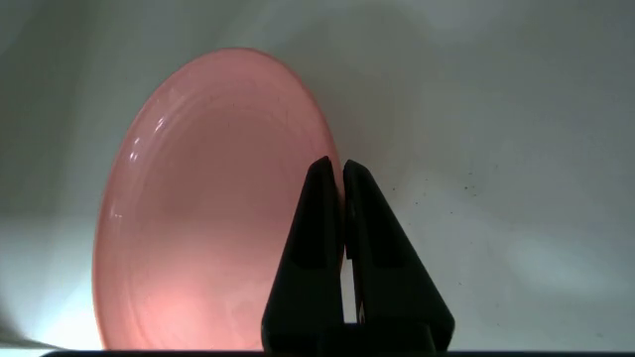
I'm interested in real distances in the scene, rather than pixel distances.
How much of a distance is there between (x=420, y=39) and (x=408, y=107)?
0.176 ft

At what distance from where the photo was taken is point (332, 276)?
77mm

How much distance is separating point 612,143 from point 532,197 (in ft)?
0.129

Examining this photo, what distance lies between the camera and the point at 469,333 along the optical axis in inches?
4.91

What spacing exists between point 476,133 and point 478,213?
0.134ft

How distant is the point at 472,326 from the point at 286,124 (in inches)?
4.39

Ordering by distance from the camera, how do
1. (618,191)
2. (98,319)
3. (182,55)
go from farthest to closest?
(182,55) > (98,319) > (618,191)

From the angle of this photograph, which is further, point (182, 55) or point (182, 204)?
point (182, 55)

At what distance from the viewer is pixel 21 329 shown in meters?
0.212

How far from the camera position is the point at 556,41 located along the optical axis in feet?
0.527

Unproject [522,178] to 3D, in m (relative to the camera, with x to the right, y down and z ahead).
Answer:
(0.090, -0.001, 0.139)

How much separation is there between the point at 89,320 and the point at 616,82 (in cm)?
30.3

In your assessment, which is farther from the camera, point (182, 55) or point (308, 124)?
point (182, 55)

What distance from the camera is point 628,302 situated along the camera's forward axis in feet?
0.365

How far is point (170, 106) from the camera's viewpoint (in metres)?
0.178

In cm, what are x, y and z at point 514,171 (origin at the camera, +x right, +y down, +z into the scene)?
(8.8, -0.4, 14.2)

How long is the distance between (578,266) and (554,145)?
52mm

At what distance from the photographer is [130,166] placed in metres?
0.188

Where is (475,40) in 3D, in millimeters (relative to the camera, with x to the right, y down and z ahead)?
(90, -79, 180)

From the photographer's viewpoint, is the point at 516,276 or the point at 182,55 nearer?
the point at 516,276

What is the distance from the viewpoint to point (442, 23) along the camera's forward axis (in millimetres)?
197

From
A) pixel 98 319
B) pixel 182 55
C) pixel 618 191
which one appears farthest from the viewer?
pixel 182 55

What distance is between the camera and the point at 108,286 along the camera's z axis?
17.7 cm
